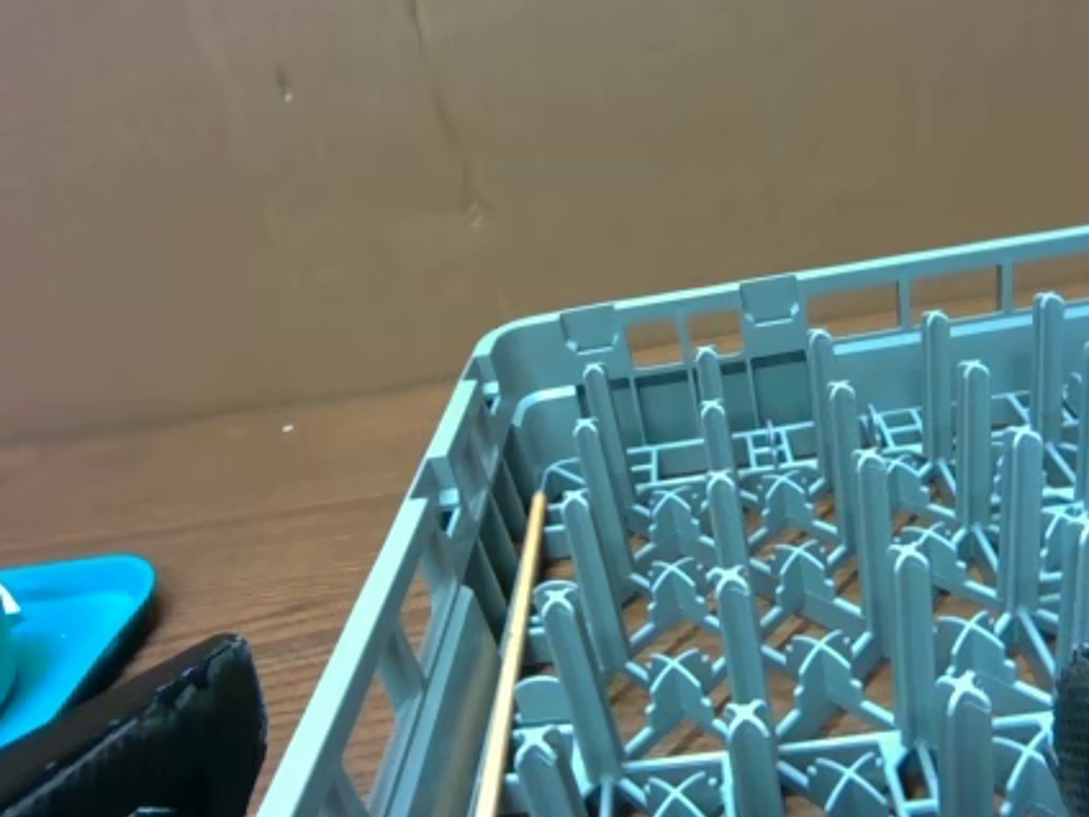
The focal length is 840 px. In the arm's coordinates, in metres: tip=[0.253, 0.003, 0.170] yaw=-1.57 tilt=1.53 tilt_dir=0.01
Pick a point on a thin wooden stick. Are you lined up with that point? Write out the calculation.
Thin wooden stick: at (514, 664)
Spot straight below the gripper: below the picture
Error right in the picture ≈ -0.084 m
Error up in the picture ≈ 0.168 m
Picture right, in the arm's axes = (cos(yaw), sin(yaw)) = (cos(-1.57), sin(-1.57)) = (0.001, -1.000)
Picture up, in the arm's axes = (-sin(yaw), cos(yaw)) = (1.000, 0.001)
Move = error right × picture right + error up × picture up = -0.084 × (0.001, -1.000) + 0.168 × (1.000, 0.001) = (0.168, 0.084) m
Goal = tip + move = (0.253, 0.003) + (0.168, 0.084) = (0.421, 0.087) m
Distance to move = √(0.168² + 0.084²) = 0.188 m
Lined up (within 0.02 m)? 0.188 ≥ 0.02, so no
